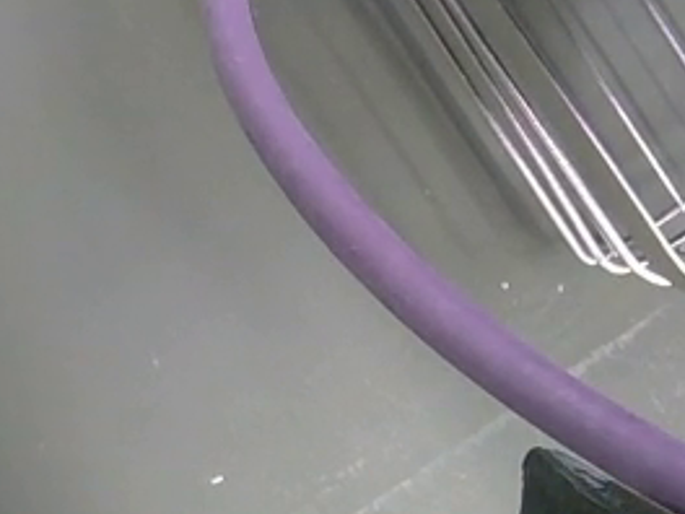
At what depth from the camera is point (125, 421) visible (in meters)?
0.363

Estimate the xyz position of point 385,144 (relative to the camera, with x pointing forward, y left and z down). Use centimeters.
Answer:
(38.7, -1.5, -4.1)

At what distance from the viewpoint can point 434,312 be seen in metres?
0.117

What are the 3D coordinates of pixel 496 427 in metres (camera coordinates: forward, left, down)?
(0.387, -0.057, 0.064)

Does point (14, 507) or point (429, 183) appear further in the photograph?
point (429, 183)

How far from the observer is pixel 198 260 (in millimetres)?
372

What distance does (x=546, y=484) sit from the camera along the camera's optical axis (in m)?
0.140

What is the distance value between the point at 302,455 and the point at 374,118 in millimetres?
128

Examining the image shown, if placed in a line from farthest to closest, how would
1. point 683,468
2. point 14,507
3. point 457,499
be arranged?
point 457,499, point 14,507, point 683,468

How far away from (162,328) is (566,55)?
0.183 metres

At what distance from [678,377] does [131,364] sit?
207mm

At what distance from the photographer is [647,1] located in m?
0.409

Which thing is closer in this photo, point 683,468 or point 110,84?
point 683,468

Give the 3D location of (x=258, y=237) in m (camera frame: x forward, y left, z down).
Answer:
(0.377, 0.032, -0.007)

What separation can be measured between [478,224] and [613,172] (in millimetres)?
56

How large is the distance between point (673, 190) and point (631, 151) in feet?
0.072

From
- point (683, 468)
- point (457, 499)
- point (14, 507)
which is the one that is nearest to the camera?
point (683, 468)

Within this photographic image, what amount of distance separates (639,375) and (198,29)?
21.0cm

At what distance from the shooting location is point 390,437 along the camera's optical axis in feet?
1.245

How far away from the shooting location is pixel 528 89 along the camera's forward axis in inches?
15.68

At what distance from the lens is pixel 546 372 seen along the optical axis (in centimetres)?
11.2

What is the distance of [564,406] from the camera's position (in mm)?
109

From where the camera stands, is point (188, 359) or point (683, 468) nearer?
point (683, 468)
